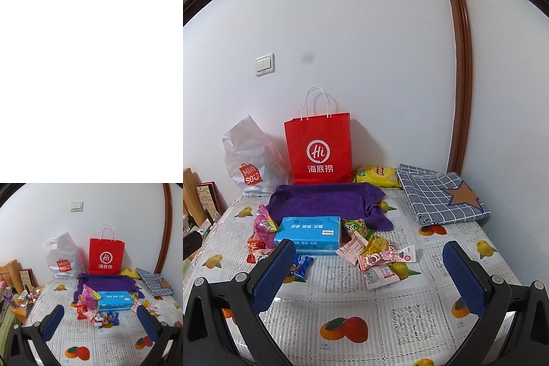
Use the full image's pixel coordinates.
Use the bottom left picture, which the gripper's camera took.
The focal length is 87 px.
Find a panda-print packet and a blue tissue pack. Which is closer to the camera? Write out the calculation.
Panda-print packet: pixel (97, 318), depth ≈ 28.4 cm
Blue tissue pack: pixel (115, 300), depth ≈ 36.1 cm
Depths: 28.4 < 36.1
Closer: panda-print packet
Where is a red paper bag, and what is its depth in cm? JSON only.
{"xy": [106, 256], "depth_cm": 55.9}
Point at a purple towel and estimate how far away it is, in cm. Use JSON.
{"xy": [106, 283], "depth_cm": 57.4}
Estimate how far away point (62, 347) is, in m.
0.206
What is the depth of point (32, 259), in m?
0.595
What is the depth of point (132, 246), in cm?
64.8
